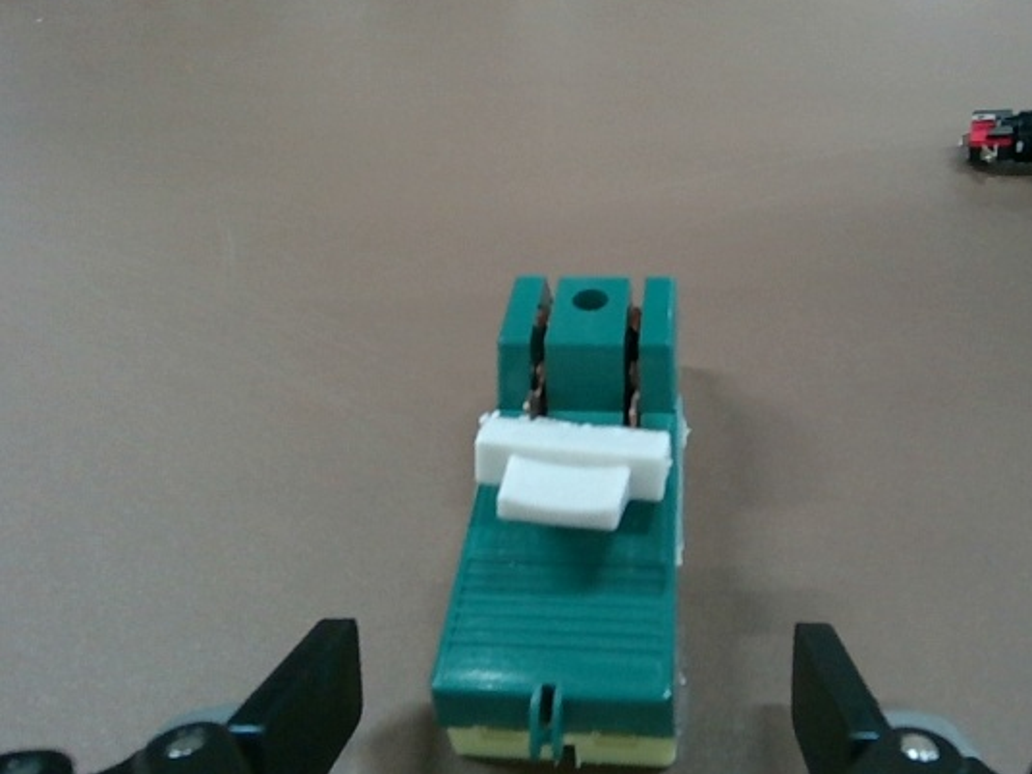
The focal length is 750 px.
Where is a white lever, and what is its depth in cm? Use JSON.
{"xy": [575, 471], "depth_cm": 14.2}
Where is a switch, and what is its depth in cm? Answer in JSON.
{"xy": [571, 578], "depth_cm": 14.4}
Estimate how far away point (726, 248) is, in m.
0.28
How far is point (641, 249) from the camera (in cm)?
28.5
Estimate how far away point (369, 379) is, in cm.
23.5
